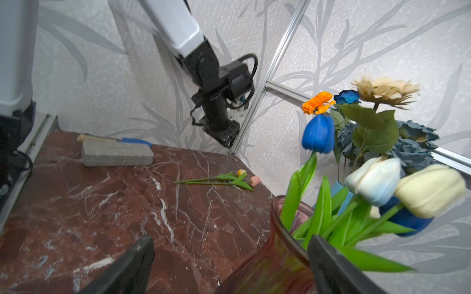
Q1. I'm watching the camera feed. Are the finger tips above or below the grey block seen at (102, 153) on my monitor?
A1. In the picture, the finger tips are below the grey block seen at (102, 153).

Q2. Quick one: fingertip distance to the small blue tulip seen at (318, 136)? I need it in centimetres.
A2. About 15 centimetres.

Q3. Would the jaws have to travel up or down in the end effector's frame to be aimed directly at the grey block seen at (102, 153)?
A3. Move the gripper down.

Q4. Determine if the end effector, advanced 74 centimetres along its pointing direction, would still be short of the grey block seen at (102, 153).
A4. no

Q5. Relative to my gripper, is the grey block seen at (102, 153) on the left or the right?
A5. Easy: left.

